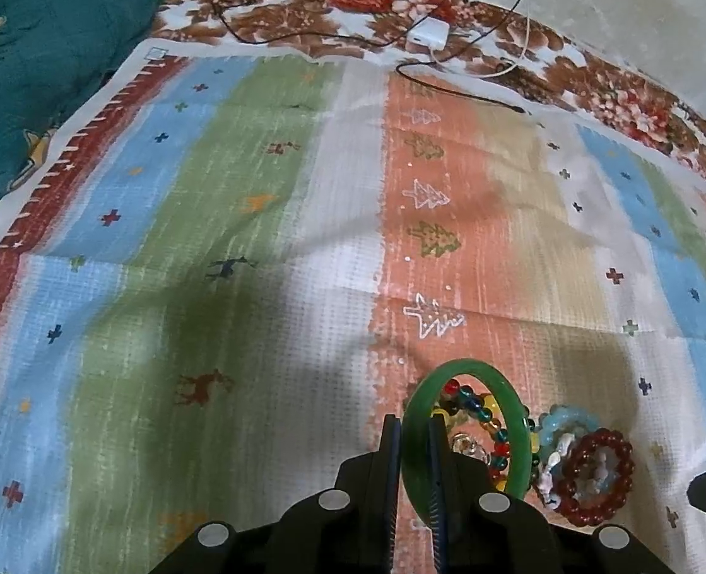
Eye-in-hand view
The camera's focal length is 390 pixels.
Q: Q: distance between pixel (264,36) and pixel (664,455), in millimeters?
A: 746
Q: Distance between pixel (351,184) and pixel (246,221) please
(Unit: millimeters)
A: 99
Q: Which is the more distant of pixel (264,36) and pixel (592,229)?
A: pixel (264,36)
Q: How far is pixel (246,221) from where the picture was taken, in millimeters?
A: 290
Q: Pixel (664,455) — depth, in millimeters?
A: 213
Q: How far does pixel (123,243) lie from the point of view of this shot, in millimeters?
A: 267
Q: I want to know how far pixel (123,243) is from pixel (592,229). (Unit: millimeters)
A: 448
